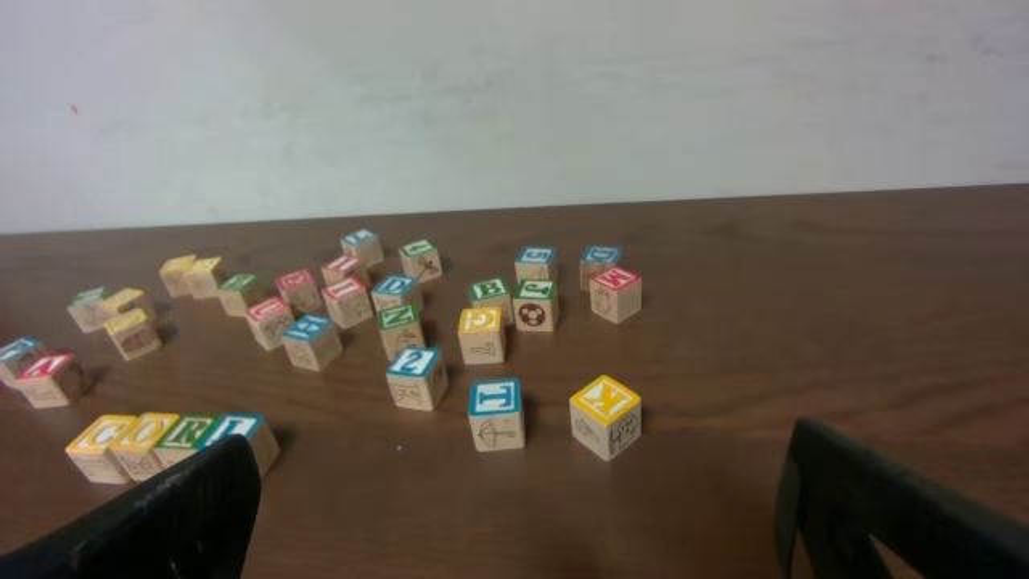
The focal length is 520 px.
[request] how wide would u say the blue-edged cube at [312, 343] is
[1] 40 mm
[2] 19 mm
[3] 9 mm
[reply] 1
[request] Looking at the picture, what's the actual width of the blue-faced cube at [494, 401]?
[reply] 31 mm
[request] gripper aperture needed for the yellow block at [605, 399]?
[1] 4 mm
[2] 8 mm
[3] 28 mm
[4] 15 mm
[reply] 3
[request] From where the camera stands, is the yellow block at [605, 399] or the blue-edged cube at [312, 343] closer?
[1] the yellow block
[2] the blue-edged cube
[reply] 1
